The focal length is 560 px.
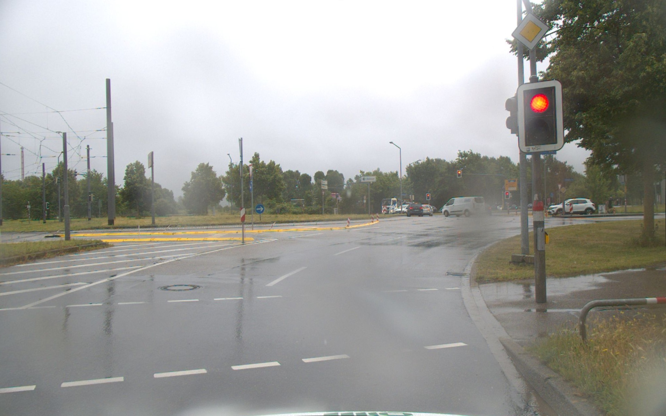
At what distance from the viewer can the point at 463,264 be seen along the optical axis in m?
13.8

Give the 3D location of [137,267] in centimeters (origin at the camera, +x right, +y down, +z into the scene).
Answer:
(-472, 140, 1316)

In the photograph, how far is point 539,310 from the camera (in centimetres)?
799

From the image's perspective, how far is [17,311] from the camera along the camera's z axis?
7.87 metres

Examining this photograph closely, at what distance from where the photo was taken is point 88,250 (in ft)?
56.5

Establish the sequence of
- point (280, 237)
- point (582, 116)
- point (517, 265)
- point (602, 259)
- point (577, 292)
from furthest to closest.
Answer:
point (280, 237), point (582, 116), point (602, 259), point (517, 265), point (577, 292)

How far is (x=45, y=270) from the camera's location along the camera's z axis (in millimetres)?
12247

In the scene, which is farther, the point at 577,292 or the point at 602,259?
the point at 602,259

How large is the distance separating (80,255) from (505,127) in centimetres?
1257

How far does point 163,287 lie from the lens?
9.88m

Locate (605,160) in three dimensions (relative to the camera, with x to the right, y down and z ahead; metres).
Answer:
(11.99, -1.89, 25.17)

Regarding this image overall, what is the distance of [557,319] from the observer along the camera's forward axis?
735cm

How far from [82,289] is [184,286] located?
5.77ft

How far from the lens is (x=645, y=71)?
47.2 ft

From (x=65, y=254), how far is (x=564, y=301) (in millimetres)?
13413

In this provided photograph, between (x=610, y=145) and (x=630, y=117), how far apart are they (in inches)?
302

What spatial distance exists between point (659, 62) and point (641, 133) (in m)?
3.91

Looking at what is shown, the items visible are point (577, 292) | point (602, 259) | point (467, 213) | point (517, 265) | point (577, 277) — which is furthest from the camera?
point (467, 213)

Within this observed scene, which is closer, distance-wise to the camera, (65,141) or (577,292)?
(577,292)

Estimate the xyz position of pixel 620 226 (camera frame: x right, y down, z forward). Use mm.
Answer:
(13883, 1023, 27595)

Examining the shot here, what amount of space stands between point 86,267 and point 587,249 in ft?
44.8

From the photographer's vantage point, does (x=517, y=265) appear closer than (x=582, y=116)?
Yes

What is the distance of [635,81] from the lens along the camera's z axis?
14748 mm
